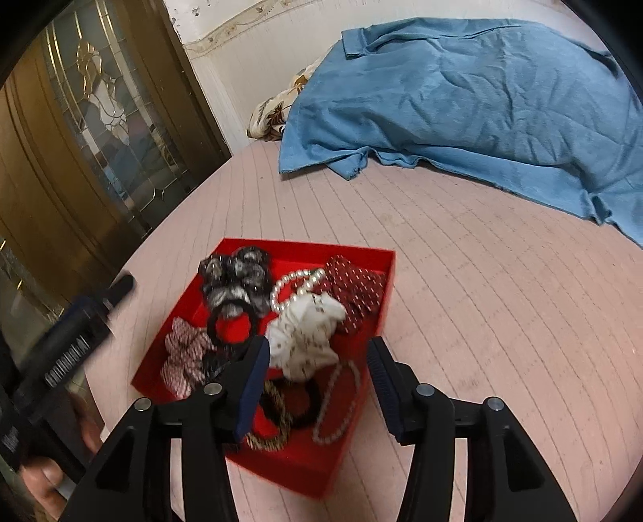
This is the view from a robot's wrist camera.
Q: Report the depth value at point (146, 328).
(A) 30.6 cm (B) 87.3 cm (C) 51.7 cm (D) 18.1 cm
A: A
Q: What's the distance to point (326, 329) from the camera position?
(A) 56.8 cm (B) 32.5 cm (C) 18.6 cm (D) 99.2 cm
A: C
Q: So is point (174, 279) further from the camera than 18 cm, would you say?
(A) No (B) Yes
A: B
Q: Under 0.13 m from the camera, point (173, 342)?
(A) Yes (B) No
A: B
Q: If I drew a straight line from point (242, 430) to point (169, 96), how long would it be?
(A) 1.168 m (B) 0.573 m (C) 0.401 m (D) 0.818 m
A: A
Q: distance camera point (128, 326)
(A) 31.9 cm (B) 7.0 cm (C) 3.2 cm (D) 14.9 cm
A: A
